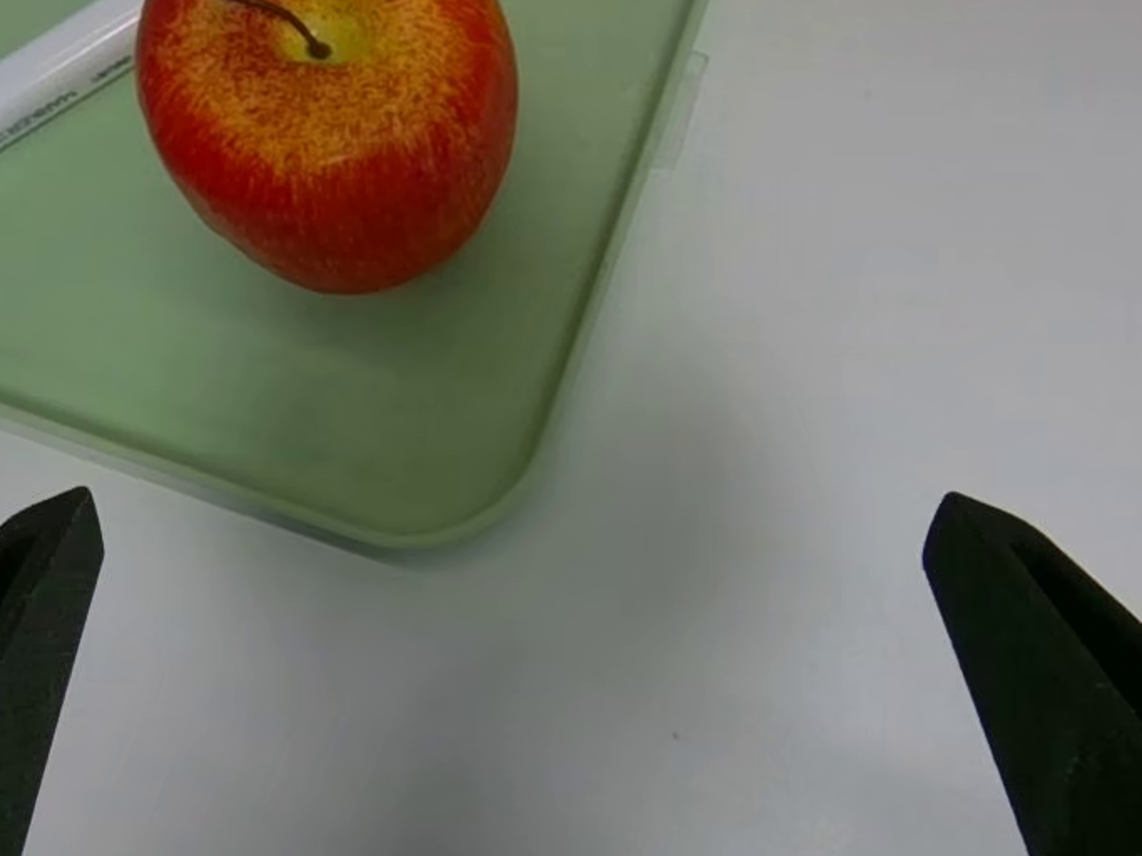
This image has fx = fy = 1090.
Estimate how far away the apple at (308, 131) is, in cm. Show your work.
True size: about 7.3 cm
Opposite edges: (149, 131), (514, 131)
Size in pixels = 514 - 149 = 365 px
Distance = focal length * true size / size in pixels = 1090 * 7.3 / 365 = 21.8 cm
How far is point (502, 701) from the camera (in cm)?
25.5
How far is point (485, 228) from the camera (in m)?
0.27
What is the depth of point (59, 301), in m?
0.29
